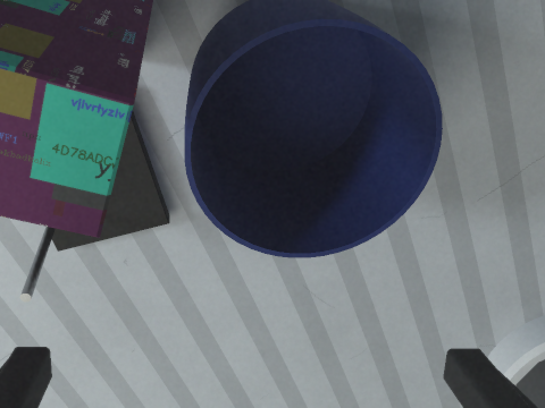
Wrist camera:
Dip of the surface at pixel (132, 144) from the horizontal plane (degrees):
0
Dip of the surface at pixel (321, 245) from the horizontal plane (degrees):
88
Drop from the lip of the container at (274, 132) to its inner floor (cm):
6
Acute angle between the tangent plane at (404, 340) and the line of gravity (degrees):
90
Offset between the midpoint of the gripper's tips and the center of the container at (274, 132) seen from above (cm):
3
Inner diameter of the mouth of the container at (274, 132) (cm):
8
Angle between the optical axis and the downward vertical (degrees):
31
